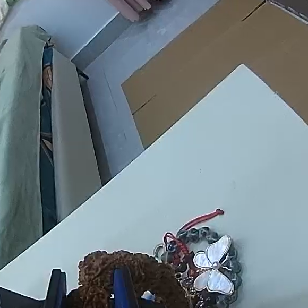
Between the butterfly pendant at 212,263 and the bed at 2,125, the one that lies farther from the camera is the bed.
Pixel 155,68 has a depth from the camera of 1313 millimeters.
The depth gap between pixel 12,195 and the farther pixel 268,57 is 321 millimeters.
